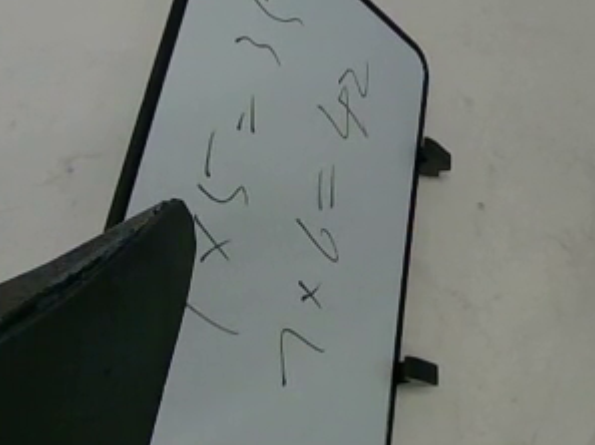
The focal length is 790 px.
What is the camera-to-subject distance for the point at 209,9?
0.398 metres

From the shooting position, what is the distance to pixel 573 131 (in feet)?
1.938

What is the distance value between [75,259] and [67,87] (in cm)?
43.1

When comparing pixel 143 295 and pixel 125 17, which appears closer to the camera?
pixel 143 295

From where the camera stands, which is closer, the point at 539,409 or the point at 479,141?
the point at 539,409

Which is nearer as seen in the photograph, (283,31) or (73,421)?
(73,421)

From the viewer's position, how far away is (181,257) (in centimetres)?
15.2

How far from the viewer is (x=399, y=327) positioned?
484 mm

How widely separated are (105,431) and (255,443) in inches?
10.76

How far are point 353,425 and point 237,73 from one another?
19.8 centimetres

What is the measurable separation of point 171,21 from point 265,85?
6.5cm

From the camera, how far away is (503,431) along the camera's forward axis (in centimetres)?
50.1

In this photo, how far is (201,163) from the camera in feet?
1.255

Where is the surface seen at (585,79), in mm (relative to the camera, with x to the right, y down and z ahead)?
(234, -115, 610)

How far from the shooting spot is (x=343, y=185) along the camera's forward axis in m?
0.461

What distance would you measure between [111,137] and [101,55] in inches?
2.35

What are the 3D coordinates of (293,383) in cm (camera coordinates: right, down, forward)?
(-0.1, 7.9, 40.9)

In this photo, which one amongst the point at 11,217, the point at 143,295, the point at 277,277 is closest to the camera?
the point at 143,295

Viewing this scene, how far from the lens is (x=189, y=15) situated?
388 mm

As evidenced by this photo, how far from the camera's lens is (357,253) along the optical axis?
0.462 m

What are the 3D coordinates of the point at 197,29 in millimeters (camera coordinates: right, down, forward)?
(-49, -95, 390)

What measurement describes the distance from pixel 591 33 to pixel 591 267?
0.210 meters

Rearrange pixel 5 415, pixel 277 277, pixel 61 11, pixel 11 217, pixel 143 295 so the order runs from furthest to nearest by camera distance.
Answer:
pixel 61 11 > pixel 11 217 > pixel 277 277 > pixel 143 295 > pixel 5 415
